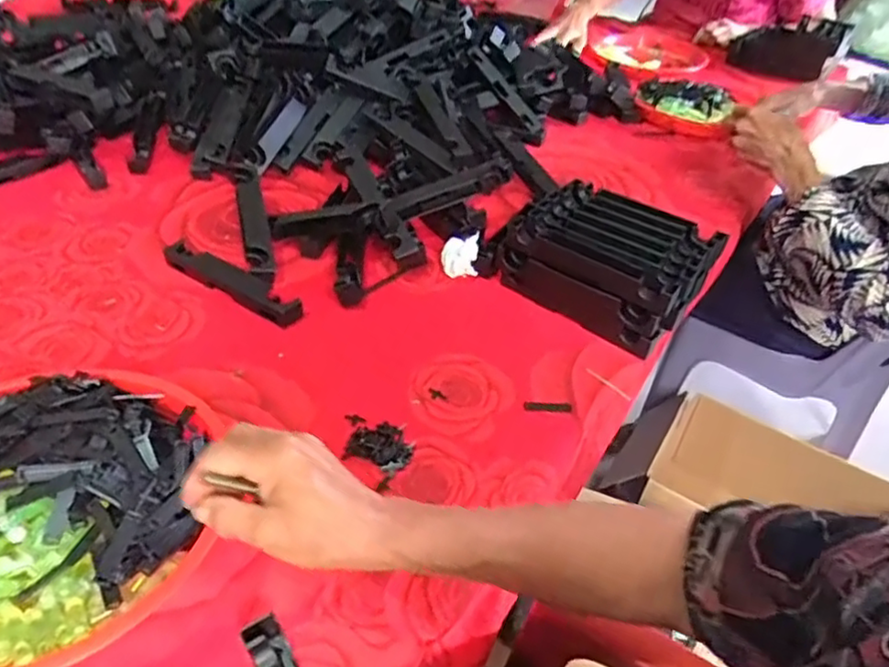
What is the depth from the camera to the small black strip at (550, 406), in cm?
62.2
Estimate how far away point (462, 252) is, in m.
0.760
